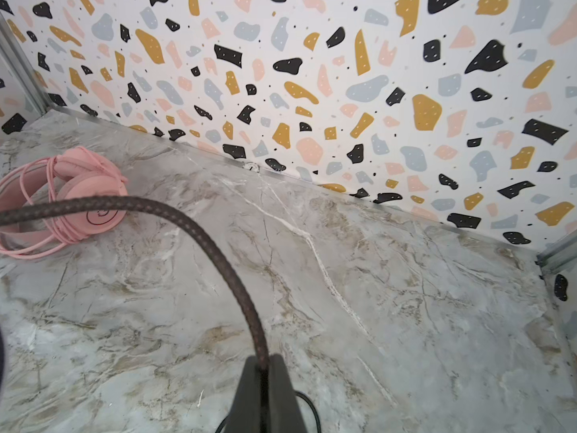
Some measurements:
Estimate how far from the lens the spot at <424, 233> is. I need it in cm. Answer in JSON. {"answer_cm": 54.6}
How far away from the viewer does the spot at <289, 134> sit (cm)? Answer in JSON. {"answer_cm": 54.4}
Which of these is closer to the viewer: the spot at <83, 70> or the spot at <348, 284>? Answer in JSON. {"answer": "spot at <348, 284>"}
